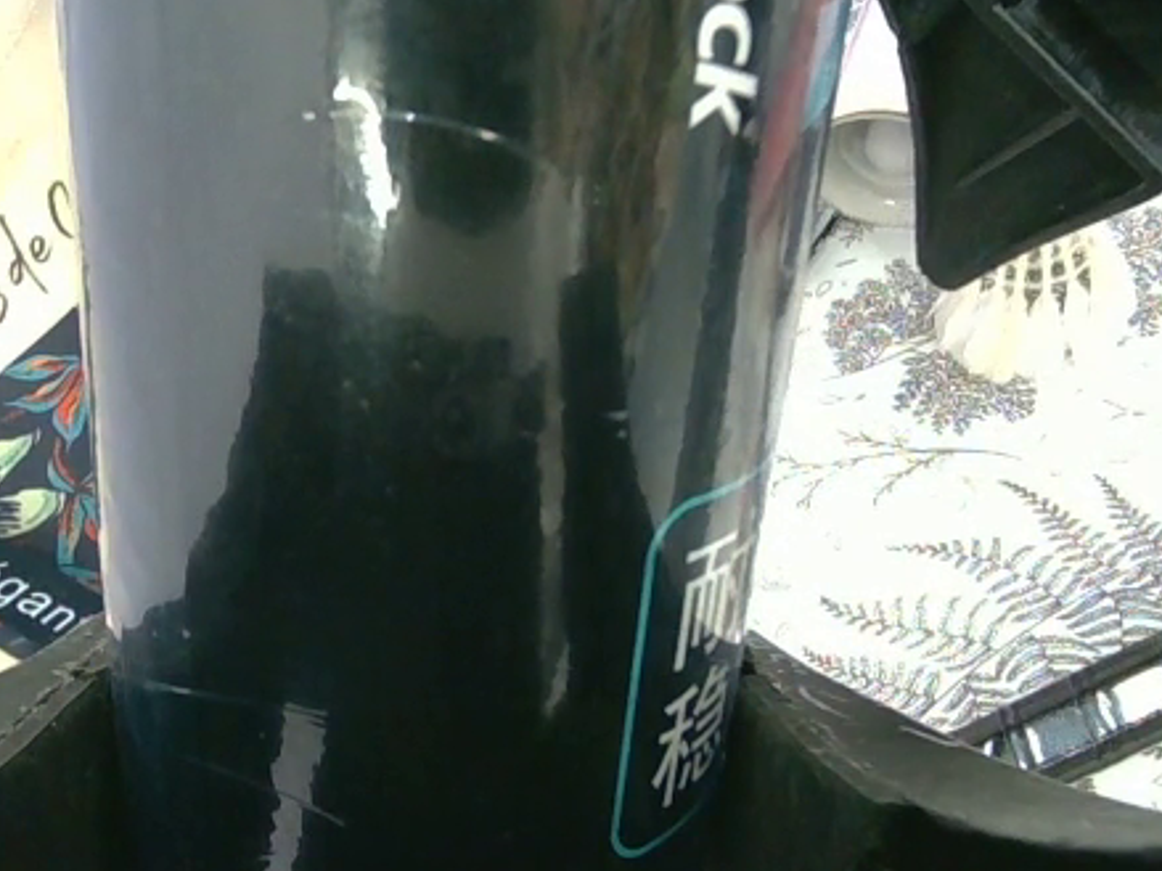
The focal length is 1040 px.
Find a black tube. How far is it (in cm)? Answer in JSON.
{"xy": [443, 236], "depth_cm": 7.0}
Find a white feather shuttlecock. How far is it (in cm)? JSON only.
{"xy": [1054, 308], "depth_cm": 36.8}
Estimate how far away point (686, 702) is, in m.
0.09
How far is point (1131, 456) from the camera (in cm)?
33.4
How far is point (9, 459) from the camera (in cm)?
41.2
